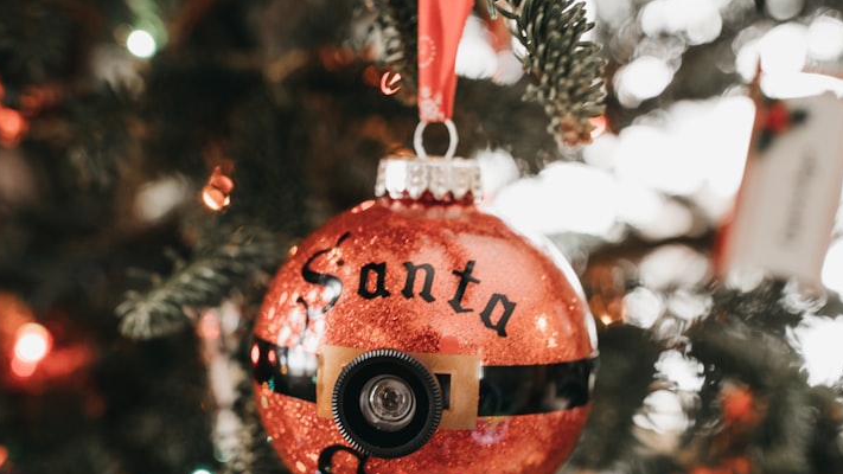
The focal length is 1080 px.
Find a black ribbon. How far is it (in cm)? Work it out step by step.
Pixel: (492, 380)
Edge pixels: (253, 369), (589, 390)
Apparent size = √((589 − 253)² + (390 − 369)²) = 337 px
Real size ≈ 8.1 cm
Depth = focal length × real size / apparent size = 1080 × 8.1 / 337 = 26.0 cm
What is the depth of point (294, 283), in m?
0.261
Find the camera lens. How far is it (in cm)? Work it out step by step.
Pixel: (387, 403)
Edge pixels: (336, 379), (436, 426)
Apparent size = √((436 − 336)² + (426 − 379)²) = 110 px
Real size ≈ 2.6 cm
Depth = focal length × real size / apparent size = 1080 × 2.6 / 110 = 25.5 cm
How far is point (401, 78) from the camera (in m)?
0.292
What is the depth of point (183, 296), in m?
0.287
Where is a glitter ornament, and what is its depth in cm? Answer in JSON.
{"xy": [422, 356], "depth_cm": 24.7}
